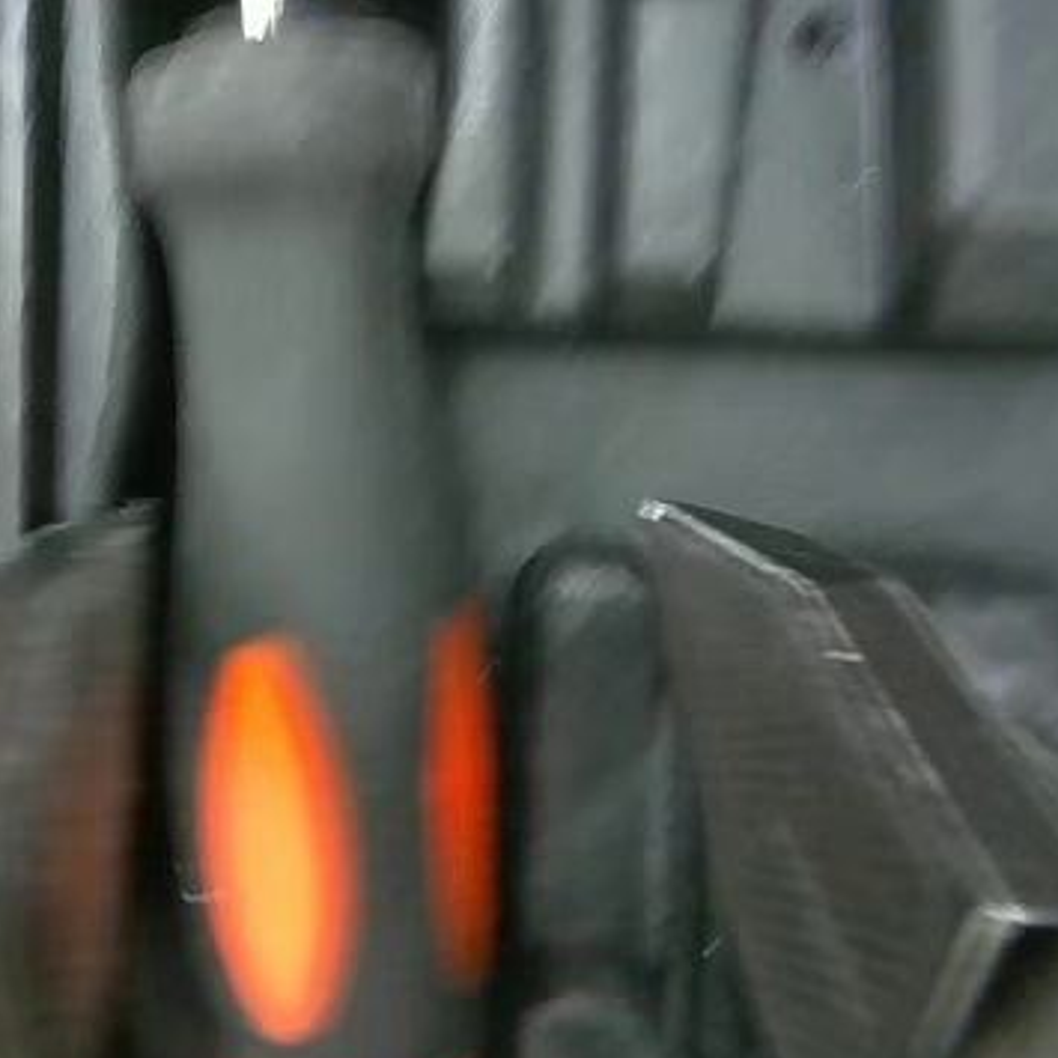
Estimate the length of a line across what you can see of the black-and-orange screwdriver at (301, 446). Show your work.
Actual size ≈ 1.9 cm
Edge pixels: (181, 454), (440, 438)
Size in pixels = sqrt((440 - 181)^2 + (454 - 438)^2) = 259 px
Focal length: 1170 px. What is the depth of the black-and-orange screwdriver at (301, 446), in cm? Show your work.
Depth = focal length * actual size / size in pixels = 1170 * 1.9 / 259 = 8.6 cm
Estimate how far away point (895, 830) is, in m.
0.06
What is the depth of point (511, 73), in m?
0.10
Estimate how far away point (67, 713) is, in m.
0.07
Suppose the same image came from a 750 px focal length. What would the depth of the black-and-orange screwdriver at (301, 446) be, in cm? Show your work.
Depth = focal length * actual size / size in pixels = 750 * 1.9 / 259 = 5.5 cm
